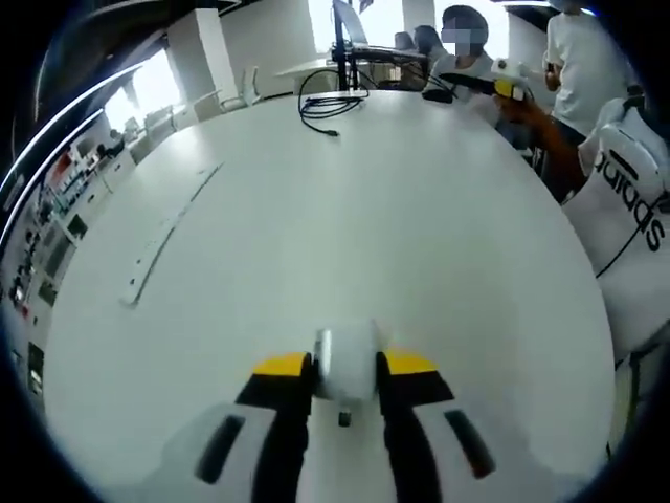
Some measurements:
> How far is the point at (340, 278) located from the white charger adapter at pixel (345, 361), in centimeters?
Approx. 8.6 cm.
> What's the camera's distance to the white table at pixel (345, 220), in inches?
Approx. 8.6 in.
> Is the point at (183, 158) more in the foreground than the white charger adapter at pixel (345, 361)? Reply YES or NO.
NO.
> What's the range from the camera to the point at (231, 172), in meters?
Approx. 0.316 m.
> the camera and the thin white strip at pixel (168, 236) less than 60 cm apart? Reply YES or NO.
YES.
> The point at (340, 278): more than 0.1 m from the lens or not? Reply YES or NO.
YES.
